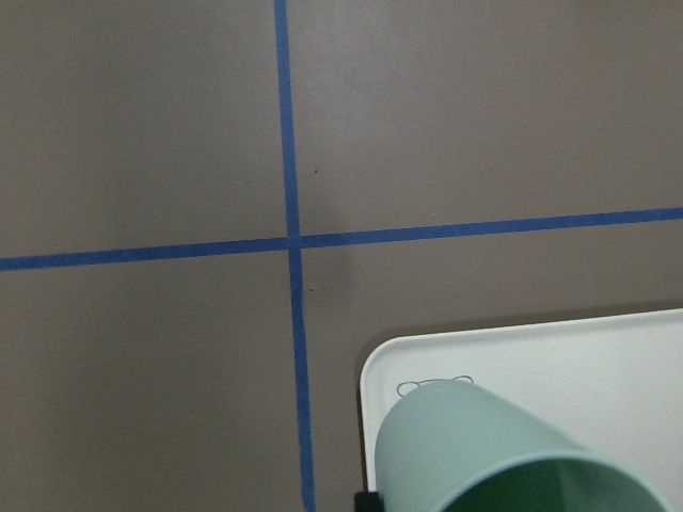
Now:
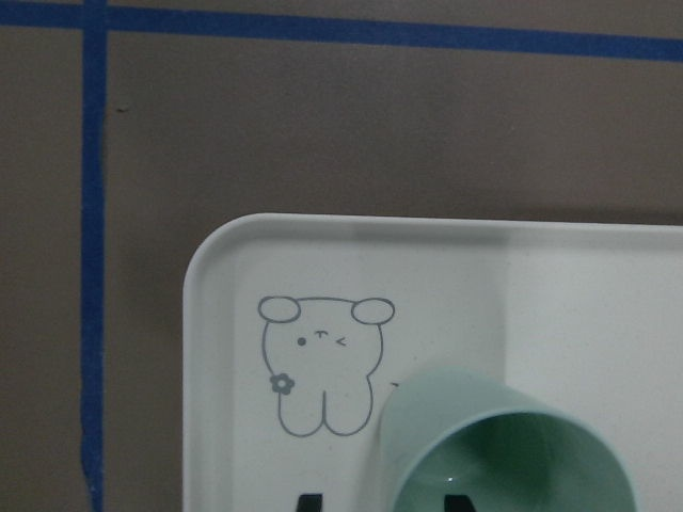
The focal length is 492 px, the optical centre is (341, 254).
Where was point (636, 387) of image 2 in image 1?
[613, 410]
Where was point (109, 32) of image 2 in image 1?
[302, 249]
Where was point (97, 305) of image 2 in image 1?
[307, 400]
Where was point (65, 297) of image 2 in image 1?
[289, 397]
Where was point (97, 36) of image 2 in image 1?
[295, 252]
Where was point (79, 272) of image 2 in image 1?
[296, 382]
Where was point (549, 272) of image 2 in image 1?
[552, 349]
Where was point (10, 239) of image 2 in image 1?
[256, 368]
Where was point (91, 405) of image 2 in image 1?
[308, 460]
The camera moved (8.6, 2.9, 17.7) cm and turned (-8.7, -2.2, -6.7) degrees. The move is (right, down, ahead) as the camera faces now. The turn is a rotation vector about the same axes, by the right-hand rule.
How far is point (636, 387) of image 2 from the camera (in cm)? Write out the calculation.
In image 1: (613, 410)
Lens distortion: small
With the camera's turn undone = (613, 410) rotated by (8.7, 2.2, 6.7) degrees = (611, 364)
Disparity in x = 611 - 636 = -25 px
Pixels from centre = 611 - 341 = 270 px
Depth = (focal length * move right - pixels from centre * move ahead) / disparity = (492 * 8.6 - 270 * 17.7) / (-25) = (4231.2 - 4779) / (-25) = -547.8 / (-25) = 21.9 cm
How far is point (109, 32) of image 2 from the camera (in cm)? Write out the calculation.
In image 1: (302, 249)
Lens distortion: small
With the camera's turn undone = (302, 249) rotated by (8.7, 2.2, 6.7) degrees = (326, 170)
Disparity in x = 326 - 109 = 217 px
Pixels from centre = 326 - 341 = -15 px
Depth = (focal length * move right - pixels from centre * move ahead) / disparity = (492 * 8.6 - (-15) * 17.7) / 217 = (4231.2 - (-265.5)) / 217 = 4496.7 / 217 = 20.7 cm
